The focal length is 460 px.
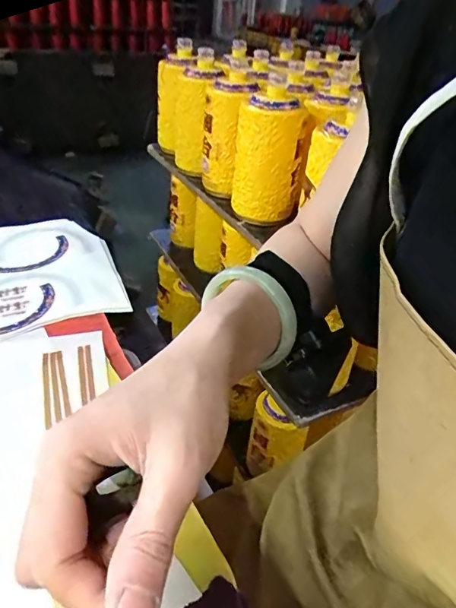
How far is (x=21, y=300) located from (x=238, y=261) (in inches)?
15.54

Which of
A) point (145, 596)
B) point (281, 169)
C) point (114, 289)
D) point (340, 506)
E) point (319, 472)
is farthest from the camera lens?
point (281, 169)

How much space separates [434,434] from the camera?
17.9cm

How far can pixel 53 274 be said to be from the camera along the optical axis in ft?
1.69

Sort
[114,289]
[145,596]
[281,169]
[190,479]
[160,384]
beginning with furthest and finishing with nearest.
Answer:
[281,169]
[114,289]
[160,384]
[190,479]
[145,596]

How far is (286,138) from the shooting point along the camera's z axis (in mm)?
595

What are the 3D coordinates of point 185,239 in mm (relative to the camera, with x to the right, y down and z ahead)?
(-88, -132, 953)

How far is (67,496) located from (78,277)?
1.200 ft

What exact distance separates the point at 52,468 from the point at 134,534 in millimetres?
42

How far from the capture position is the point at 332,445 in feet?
1.38

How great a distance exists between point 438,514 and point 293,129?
519mm

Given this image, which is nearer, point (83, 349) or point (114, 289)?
point (83, 349)

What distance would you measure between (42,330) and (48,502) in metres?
0.28

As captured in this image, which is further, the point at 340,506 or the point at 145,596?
the point at 340,506

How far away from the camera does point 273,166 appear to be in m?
0.61

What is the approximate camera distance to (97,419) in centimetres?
19.7

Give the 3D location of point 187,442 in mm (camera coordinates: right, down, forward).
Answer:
(-17, 57, 189)

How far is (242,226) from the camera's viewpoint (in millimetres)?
669

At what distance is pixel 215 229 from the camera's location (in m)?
0.95

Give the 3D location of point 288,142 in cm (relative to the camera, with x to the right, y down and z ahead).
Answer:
(7.8, -20.9, 59.8)

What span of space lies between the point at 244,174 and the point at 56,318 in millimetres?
323

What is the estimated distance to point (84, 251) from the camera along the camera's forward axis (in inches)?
22.47

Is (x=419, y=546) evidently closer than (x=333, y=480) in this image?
Yes
